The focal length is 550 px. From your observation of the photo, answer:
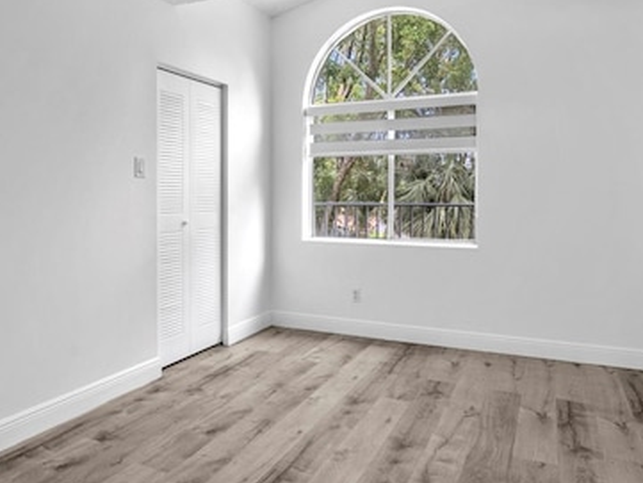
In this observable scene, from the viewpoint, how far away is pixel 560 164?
3847 mm

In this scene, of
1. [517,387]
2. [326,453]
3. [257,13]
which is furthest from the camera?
[257,13]

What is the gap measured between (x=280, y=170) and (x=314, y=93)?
0.74 m

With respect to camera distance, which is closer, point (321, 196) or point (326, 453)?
point (326, 453)

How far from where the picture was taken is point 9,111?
8.46 feet

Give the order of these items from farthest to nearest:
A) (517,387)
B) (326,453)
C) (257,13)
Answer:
(257,13) > (517,387) > (326,453)

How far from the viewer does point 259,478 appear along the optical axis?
2.38 meters

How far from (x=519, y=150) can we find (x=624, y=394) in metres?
1.74

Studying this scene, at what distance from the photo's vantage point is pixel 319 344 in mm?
4350

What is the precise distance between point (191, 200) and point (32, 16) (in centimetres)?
163

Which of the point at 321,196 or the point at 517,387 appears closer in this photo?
the point at 517,387

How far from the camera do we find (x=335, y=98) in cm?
472

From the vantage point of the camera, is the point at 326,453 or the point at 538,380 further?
the point at 538,380

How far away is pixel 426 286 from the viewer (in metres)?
4.33

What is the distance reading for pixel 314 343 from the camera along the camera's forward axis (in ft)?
14.4

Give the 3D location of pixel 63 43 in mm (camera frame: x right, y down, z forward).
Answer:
(-1357, -1043, 2812)

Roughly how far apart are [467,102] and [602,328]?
1899mm

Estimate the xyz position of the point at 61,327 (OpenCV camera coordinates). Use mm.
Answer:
(-1368, 442, 2935)

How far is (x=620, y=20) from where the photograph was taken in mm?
3593

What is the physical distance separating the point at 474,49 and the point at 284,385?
2.79 meters

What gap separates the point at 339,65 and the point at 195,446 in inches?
130

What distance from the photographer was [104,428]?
9.47 ft

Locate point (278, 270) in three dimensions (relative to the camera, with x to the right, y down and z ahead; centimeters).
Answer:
(-38, 24, 489)
